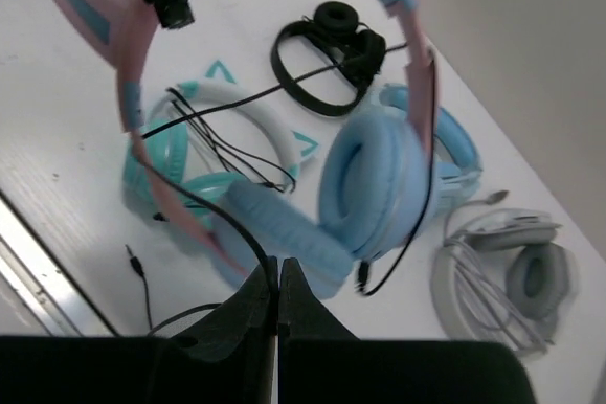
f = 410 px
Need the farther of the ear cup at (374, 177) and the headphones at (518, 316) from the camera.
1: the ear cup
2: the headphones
2

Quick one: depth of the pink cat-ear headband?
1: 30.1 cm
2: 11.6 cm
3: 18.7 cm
3

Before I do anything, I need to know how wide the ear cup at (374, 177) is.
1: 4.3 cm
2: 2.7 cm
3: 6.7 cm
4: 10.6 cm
3

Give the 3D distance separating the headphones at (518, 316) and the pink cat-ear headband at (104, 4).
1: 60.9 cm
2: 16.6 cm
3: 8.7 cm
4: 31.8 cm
1

